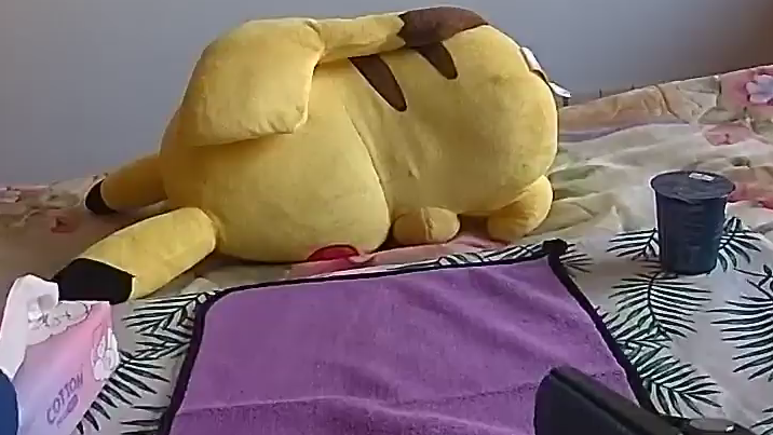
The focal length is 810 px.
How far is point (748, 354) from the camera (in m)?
0.453
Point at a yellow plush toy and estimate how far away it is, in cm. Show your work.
Pixel: (307, 135)
Edges: (280, 19), (316, 250)
Apparent size = √((316 - 280)² + (250 - 19)²) = 234 px
Real size ≈ 22.2 cm
Depth = focal length · real size / apparent size = 810 · 22.2 / 234 = 76.8 cm
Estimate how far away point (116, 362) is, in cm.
55.9
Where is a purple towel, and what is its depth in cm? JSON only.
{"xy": [330, 408], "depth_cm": 46.8}
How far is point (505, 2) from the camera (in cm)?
173.4
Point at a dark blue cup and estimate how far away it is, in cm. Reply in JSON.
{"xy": [691, 198], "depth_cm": 55.5}
